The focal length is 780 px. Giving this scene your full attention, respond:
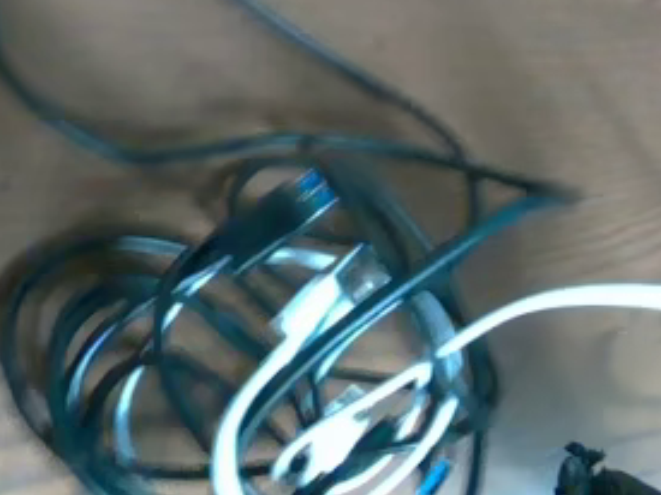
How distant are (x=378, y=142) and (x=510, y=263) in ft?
0.303

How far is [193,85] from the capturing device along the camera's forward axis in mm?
268

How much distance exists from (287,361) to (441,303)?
9.7 centimetres

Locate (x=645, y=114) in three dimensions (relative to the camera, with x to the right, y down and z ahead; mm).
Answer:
(177, -76, 471)

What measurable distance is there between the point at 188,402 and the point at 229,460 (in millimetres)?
30

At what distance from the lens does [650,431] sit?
1.410 ft

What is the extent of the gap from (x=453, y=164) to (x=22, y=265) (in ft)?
0.655

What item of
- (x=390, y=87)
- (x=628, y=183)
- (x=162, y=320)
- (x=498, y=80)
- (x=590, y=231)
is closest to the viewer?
(x=162, y=320)

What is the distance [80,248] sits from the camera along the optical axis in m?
0.233

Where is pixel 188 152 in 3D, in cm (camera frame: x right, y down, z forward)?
(-4.9, -3.2, 26.3)

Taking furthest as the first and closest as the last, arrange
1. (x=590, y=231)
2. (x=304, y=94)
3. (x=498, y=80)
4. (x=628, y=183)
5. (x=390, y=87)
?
(x=628, y=183) → (x=590, y=231) → (x=498, y=80) → (x=390, y=87) → (x=304, y=94)

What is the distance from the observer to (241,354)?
266mm

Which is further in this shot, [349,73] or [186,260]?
[349,73]

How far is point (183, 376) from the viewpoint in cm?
25.0

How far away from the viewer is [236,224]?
257 mm

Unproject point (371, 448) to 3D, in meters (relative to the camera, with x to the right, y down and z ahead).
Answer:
(0.014, 0.073, 0.287)

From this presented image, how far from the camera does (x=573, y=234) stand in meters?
0.407

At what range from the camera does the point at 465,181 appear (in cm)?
35.8

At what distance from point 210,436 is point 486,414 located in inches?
5.55

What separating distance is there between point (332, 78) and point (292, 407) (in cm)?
13.0

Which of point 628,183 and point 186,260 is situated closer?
point 186,260

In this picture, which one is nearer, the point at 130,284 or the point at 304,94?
the point at 130,284

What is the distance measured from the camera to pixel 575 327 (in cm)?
39.8
